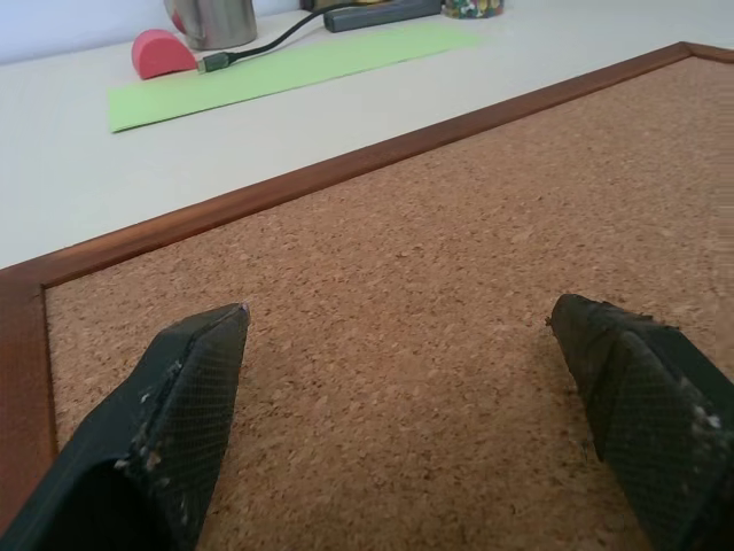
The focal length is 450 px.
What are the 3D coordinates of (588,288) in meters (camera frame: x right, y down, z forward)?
(0.063, 0.003, 0.129)

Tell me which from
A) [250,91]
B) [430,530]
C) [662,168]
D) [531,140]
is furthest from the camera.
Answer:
[250,91]

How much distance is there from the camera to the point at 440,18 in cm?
46.0

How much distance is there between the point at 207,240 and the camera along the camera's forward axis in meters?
0.162

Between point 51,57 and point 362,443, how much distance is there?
533 mm

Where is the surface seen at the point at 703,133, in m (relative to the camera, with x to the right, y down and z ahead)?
(0.147, -0.064, 0.196)

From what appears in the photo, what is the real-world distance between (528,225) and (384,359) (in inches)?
2.91

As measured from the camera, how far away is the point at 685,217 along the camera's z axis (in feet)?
0.494

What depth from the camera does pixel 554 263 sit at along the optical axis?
13.8 centimetres

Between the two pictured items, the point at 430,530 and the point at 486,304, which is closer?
the point at 430,530

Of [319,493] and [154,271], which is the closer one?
[319,493]

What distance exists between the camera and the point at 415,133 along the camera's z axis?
0.694 ft

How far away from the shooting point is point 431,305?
0.421 feet

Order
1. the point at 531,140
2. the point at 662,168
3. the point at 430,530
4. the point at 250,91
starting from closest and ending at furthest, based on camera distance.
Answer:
the point at 430,530
the point at 662,168
the point at 531,140
the point at 250,91

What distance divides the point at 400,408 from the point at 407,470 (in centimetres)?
1.5

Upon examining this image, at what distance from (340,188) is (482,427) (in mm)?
114

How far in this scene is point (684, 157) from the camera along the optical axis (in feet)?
0.595

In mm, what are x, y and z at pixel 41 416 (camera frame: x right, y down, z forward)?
(-78, 33, 108)

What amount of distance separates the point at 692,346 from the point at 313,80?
313 mm

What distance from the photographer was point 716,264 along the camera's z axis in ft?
0.434

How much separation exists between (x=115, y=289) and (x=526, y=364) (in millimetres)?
126

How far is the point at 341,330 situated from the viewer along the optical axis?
0.124 m

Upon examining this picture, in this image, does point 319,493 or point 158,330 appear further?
point 158,330
